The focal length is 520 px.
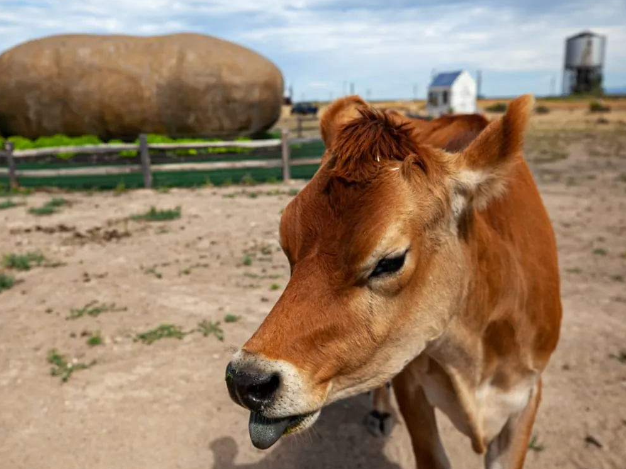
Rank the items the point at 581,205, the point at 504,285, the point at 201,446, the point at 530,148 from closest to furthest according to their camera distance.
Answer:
the point at 504,285 < the point at 201,446 < the point at 581,205 < the point at 530,148

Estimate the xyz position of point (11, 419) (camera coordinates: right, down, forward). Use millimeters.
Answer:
(-2262, 1393, 3678)

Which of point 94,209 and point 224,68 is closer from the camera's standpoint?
point 94,209

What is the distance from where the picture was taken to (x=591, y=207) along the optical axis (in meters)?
10.4

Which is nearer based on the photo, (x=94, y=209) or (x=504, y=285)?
(x=504, y=285)

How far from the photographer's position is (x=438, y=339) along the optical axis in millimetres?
2172

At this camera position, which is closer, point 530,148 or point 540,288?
point 540,288

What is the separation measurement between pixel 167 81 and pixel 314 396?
48.0 ft

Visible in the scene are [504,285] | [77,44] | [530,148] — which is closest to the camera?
[504,285]

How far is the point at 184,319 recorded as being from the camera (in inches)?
209

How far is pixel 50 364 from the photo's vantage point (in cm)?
442

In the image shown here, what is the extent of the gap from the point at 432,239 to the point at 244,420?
2578 millimetres

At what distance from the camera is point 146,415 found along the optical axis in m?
3.83

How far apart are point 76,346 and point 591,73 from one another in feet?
254

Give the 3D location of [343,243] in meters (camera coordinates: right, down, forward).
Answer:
(0.10, 0.03, 1.73)

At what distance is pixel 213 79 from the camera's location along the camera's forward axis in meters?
15.0

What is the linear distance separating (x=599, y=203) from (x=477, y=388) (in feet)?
31.9

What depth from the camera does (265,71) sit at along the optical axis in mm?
15802

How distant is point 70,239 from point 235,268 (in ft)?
10.2

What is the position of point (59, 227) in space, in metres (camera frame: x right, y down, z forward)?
(-4.40, -0.12, 8.60)

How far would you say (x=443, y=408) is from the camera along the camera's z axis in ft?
8.59

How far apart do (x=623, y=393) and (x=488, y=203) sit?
10.3ft

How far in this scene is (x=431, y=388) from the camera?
2590 millimetres
